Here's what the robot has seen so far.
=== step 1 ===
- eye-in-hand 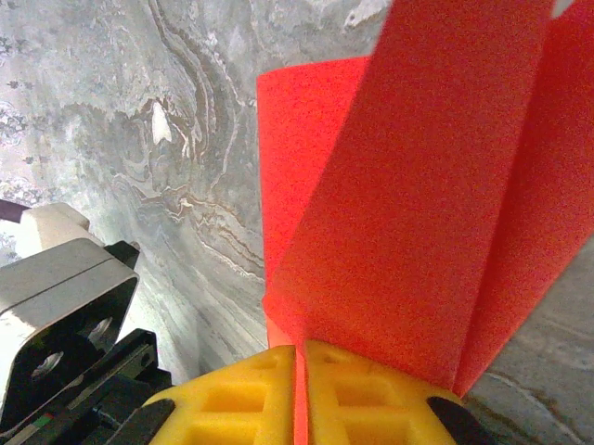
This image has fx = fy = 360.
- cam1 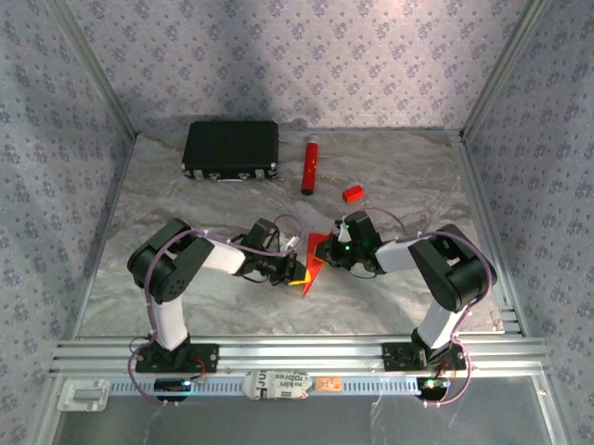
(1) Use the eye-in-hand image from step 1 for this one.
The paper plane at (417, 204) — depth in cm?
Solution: 6.1 cm
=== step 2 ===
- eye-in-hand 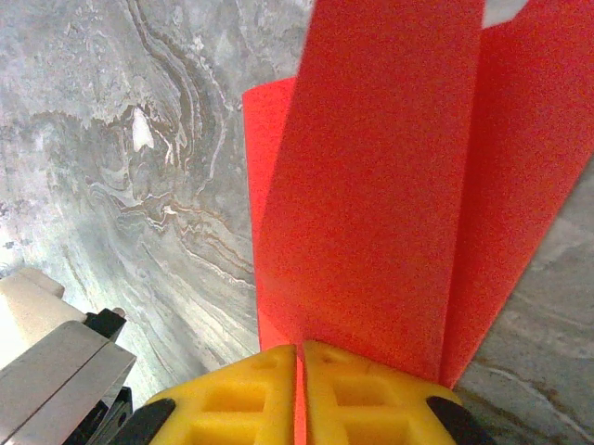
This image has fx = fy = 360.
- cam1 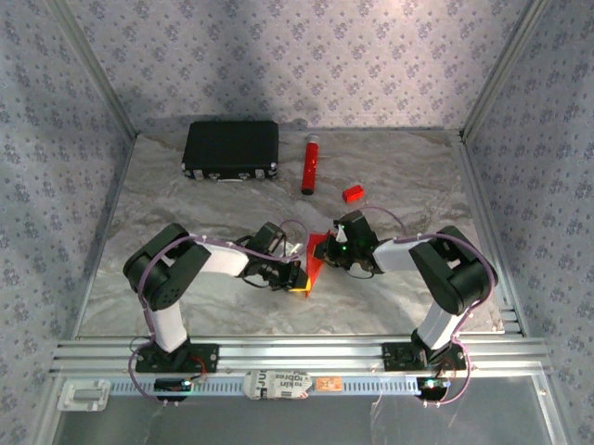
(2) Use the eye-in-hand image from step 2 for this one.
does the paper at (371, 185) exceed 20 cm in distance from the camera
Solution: No
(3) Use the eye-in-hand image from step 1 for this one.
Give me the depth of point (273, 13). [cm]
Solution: 8.8 cm
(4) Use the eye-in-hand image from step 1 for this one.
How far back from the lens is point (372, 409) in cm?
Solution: 6.1 cm
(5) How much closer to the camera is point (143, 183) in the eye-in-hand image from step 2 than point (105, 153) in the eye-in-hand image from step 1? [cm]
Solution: 7.7 cm
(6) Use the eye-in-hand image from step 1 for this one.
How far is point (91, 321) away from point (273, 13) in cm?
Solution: 9.8 cm
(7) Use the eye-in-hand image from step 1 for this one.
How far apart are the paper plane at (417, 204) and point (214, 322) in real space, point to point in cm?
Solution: 11.1 cm
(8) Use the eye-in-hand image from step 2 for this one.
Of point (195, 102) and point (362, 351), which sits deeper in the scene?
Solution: Point (195, 102)
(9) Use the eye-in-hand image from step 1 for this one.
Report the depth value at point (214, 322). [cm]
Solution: 14.8 cm
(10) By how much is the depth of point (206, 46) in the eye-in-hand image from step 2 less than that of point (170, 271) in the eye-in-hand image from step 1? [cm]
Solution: 7.2 cm
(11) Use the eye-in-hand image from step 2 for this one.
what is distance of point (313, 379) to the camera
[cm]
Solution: 7.1 cm
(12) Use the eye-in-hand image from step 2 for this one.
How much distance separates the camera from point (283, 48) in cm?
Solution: 8.5 cm
